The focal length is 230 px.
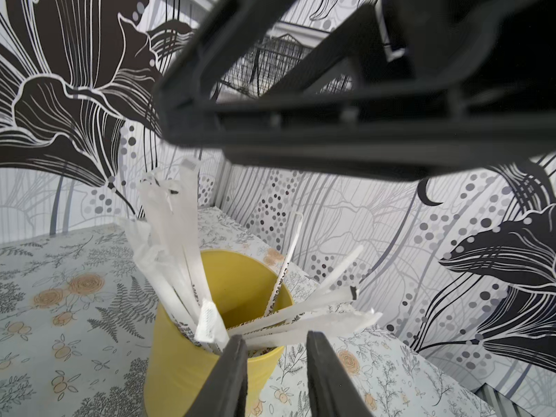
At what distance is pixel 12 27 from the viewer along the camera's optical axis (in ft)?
0.924

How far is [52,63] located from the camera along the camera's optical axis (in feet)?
1.056

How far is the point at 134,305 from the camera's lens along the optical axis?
1.071 feet

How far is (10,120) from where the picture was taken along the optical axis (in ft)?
1.022

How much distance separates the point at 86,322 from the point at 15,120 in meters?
0.275

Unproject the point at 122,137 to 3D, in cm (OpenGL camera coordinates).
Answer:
(-29.2, 12.4, -43.6)

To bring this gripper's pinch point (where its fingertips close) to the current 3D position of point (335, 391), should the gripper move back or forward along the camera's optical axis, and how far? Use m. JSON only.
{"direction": "back", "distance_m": 0.031}

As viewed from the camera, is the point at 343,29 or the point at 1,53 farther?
the point at 1,53

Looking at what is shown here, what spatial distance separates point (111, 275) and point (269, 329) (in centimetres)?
30.3

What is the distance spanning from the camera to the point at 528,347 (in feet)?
1.375

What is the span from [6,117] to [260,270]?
1.279 feet

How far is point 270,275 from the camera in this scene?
0.799 ft

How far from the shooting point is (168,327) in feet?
0.515

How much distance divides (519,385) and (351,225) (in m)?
0.394

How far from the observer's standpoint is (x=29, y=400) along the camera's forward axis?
0.211 meters

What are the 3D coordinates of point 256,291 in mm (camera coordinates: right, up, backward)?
(-23, -84, -254)

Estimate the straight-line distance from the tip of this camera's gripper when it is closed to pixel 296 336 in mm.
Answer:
72

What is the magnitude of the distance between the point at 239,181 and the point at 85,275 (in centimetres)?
41.8

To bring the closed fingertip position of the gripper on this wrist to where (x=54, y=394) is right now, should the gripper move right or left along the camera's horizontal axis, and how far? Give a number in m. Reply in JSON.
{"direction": "left", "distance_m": 0.213}

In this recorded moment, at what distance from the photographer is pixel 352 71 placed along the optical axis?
94 mm

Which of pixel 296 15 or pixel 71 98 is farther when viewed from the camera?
pixel 296 15

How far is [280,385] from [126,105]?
0.491m

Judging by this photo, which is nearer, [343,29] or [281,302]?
[343,29]

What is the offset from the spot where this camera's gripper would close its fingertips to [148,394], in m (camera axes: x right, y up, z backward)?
(-0.108, -0.096, -0.100)

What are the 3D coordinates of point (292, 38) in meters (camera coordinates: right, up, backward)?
(0.032, 0.349, -0.520)

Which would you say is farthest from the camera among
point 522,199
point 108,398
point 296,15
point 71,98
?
point 296,15

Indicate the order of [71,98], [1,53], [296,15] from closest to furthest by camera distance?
1. [1,53]
2. [71,98]
3. [296,15]
